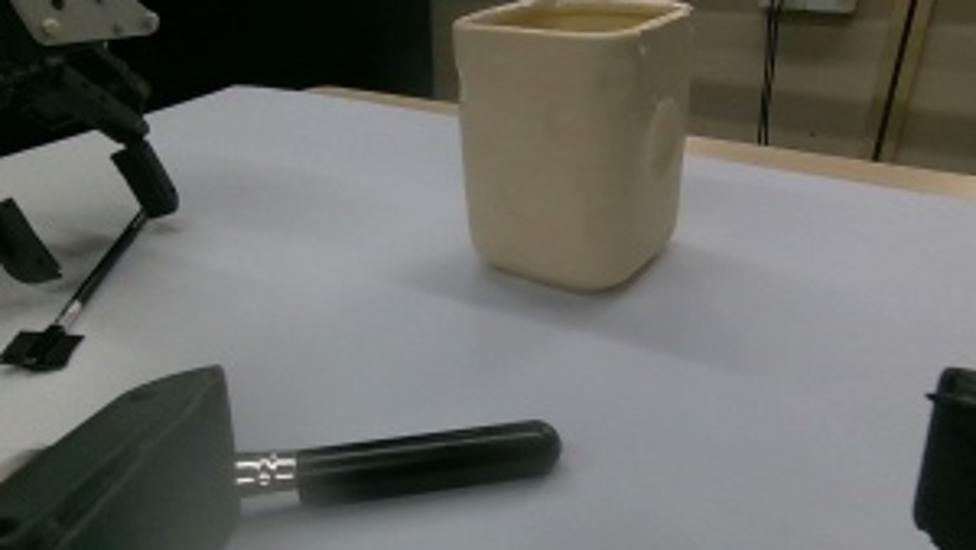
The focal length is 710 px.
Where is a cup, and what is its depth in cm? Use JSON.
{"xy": [574, 63], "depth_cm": 25.3}
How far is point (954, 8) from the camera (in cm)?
121.8
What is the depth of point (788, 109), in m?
1.424
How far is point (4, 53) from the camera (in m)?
0.293
